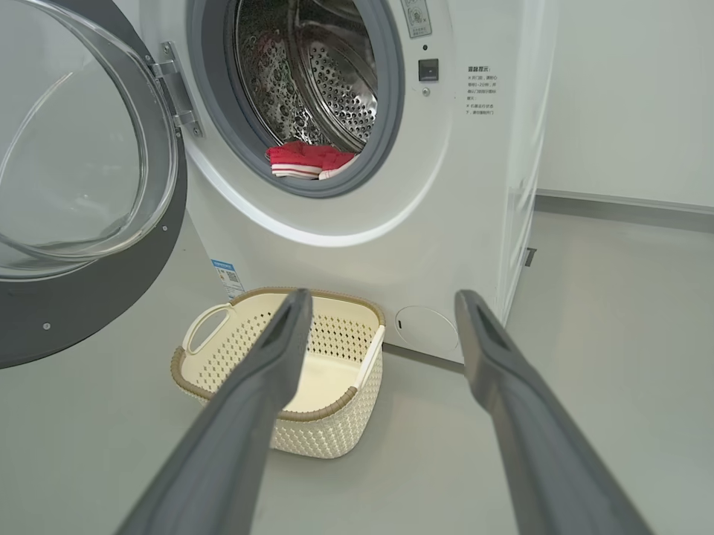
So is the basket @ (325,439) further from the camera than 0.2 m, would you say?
Yes
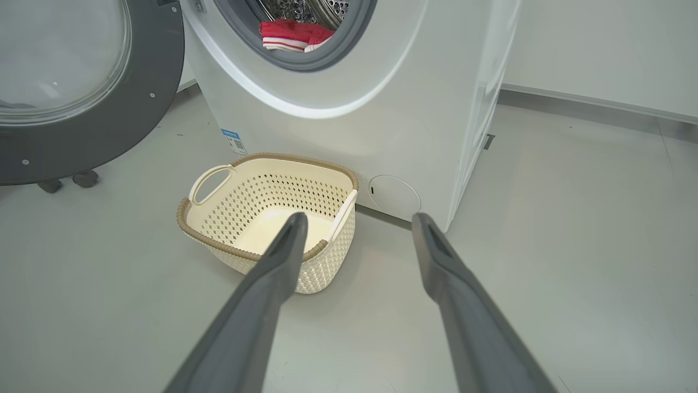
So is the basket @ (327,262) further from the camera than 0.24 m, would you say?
Yes
